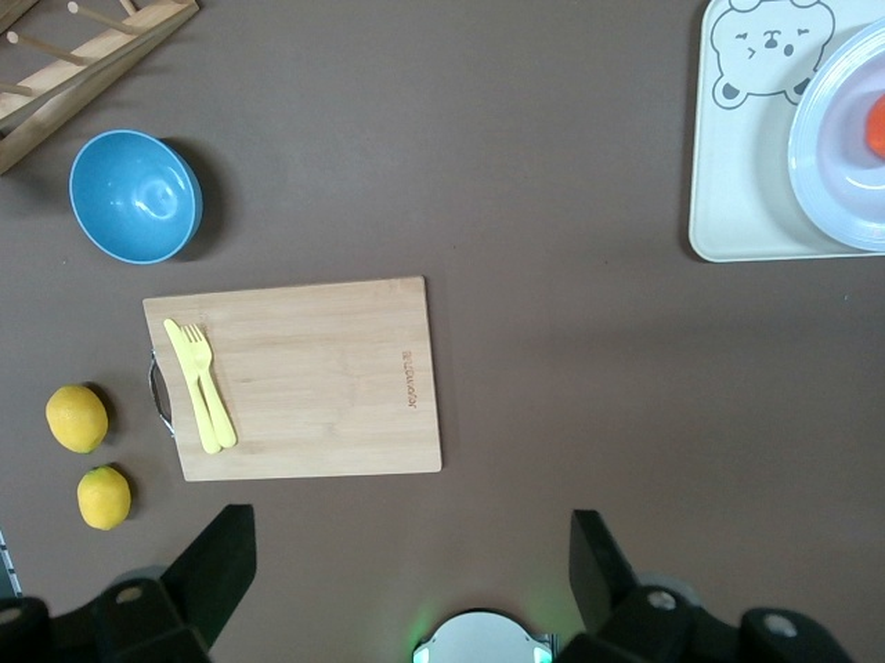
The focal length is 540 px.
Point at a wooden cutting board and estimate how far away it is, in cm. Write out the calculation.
Position in the image: (324, 366)
Opposite edges: (168, 394), (432, 374)
Size in the image = sqrt((432 - 168)^2 + (394 - 374)^2) = 265 px
Real size ≈ 32.4 cm
Distance = focal length * real size / size in the image = 540 * 32.4 / 265 = 66.0 cm
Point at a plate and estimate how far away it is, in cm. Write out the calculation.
Position in the image: (837, 176)
Opposite edges: (836, 53), (836, 238)
Size in the image = 238 - 53 = 185 px
Real size ≈ 18.0 cm
Distance = focal length * real size / size in the image = 540 * 18.0 / 185 = 52.5 cm
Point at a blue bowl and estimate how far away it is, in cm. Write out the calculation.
Position in the image: (136, 199)
Opposite edges: (92, 237), (176, 153)
Size in the image = sqrt((176 - 92)^2 + (237 - 153)^2) = 119 px
Real size ≈ 12.8 cm
Distance = focal length * real size / size in the image = 540 * 12.8 / 119 = 58.1 cm
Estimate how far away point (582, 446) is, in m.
0.648
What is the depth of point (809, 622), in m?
0.095
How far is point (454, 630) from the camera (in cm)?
71.3
